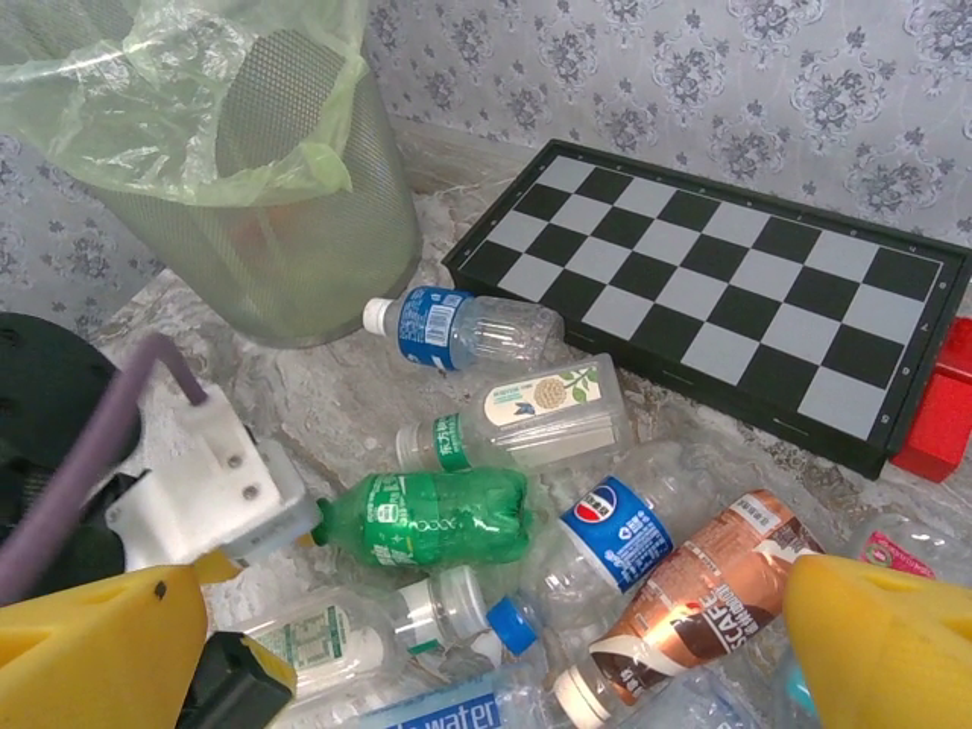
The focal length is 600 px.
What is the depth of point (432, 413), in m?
0.48
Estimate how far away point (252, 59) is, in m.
0.30
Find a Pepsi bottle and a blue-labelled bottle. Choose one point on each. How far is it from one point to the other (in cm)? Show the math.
Pepsi bottle: pixel (659, 497), depth ≈ 34.6 cm
Blue-labelled bottle: pixel (447, 330), depth ≈ 44.5 cm
Difference across the image ≈ 16.7 cm
Depth difference = 44.5 − 34.6 = 9.9 cm
Straight-line distance = √(difference across the image² + depth difference²) = √(16.7² + 9.9²) = 19.4 cm
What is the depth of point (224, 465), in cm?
24.1
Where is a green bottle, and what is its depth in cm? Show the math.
Pixel: (427, 520)
Edges: (418, 472), (422, 565)
Apparent size = √((422 − 418)² + (565 − 472)²) = 93 px
Physical size ≈ 5.8 cm
Depth = focal length × physical size ÷ apparent size = 600 × 5.8 ÷ 93 = 37.4 cm
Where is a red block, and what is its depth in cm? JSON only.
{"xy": [933, 451], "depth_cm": 35.5}
